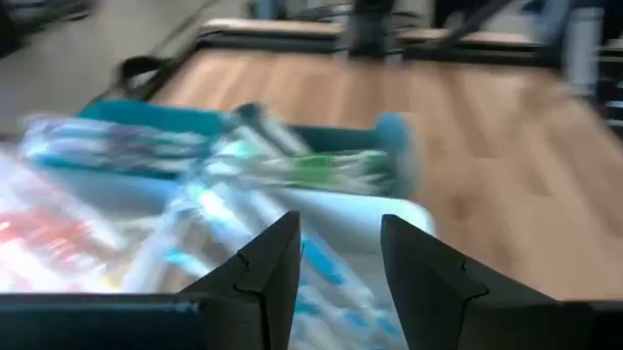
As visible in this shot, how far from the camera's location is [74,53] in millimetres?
3083

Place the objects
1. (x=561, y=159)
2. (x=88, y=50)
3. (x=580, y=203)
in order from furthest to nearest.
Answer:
(x=88, y=50), (x=561, y=159), (x=580, y=203)

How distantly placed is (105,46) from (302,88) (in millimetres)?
3434

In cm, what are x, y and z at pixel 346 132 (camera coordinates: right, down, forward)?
(4.6, -5.6, 43.6)

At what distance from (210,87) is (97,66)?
9.623 feet

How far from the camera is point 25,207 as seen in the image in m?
0.290

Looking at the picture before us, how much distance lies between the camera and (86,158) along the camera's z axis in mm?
376

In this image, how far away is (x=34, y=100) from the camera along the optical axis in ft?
8.094

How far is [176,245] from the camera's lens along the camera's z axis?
25.6 centimetres

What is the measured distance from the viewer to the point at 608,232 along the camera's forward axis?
0.370 meters

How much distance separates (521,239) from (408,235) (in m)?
0.349

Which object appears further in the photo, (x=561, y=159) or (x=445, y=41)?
(x=445, y=41)

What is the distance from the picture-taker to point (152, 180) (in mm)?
340

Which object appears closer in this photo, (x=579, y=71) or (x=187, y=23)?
(x=579, y=71)

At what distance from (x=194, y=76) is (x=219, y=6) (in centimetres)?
393.2

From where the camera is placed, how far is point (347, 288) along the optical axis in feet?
0.909

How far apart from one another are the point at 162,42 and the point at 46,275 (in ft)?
11.635

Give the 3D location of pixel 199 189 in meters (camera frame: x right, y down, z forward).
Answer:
(-0.099, 0.013, 0.294)

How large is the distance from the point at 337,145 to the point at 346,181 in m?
0.074

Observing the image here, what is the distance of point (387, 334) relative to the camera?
0.269 m

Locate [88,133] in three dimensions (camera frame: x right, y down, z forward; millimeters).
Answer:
(-267, -50, 394)

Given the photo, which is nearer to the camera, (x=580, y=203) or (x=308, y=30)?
(x=580, y=203)

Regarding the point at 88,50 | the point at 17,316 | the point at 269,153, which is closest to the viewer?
the point at 17,316
